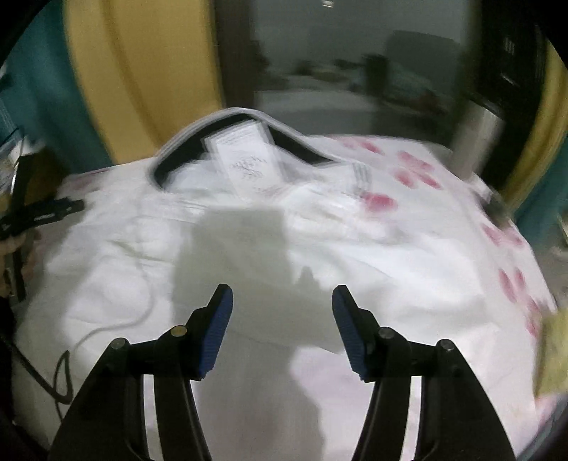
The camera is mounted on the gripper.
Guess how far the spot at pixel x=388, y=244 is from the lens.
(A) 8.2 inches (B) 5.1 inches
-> (A)
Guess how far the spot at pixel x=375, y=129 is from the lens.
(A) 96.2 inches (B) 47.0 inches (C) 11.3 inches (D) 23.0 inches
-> (D)
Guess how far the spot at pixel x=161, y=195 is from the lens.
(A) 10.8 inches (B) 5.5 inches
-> (A)
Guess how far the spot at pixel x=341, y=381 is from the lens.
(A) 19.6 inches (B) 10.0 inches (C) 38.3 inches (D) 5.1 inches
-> (D)
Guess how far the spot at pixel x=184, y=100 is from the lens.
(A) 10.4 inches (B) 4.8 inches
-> (A)
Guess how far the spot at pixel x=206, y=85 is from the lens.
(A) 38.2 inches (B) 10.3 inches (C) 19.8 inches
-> (B)
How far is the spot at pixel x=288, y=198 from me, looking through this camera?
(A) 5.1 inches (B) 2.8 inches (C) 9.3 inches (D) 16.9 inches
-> (C)
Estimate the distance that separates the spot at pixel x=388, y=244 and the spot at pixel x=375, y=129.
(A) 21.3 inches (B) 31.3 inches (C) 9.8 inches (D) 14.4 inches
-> (A)
